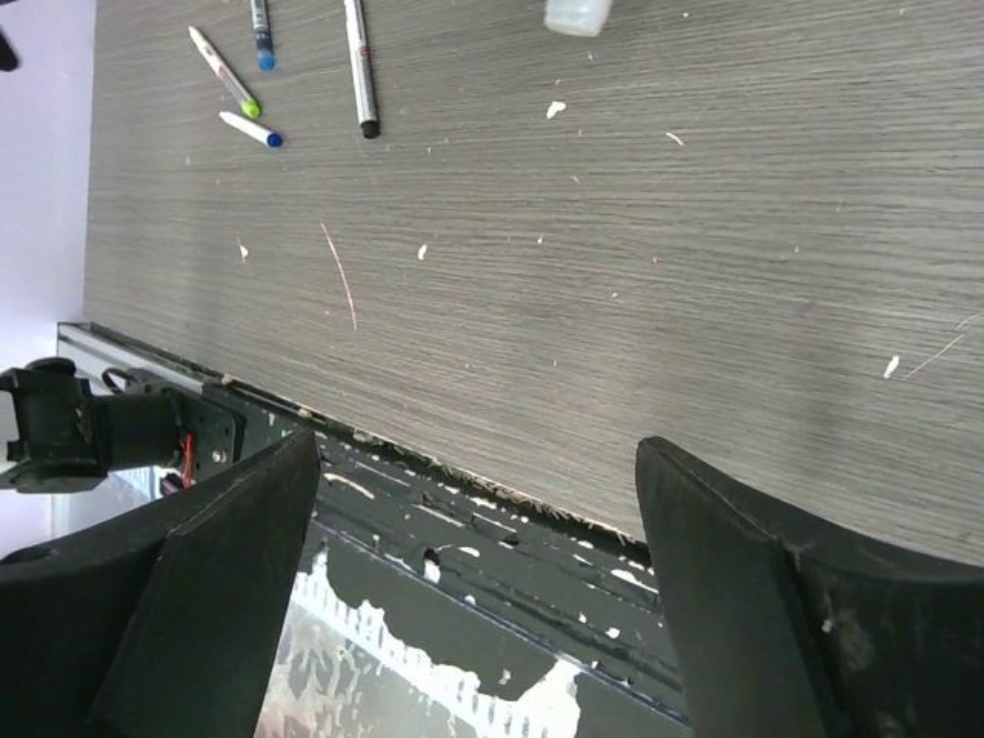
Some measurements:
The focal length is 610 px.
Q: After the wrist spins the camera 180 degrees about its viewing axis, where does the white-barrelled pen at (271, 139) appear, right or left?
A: right
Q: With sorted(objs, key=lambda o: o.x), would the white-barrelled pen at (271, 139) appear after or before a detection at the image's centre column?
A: before
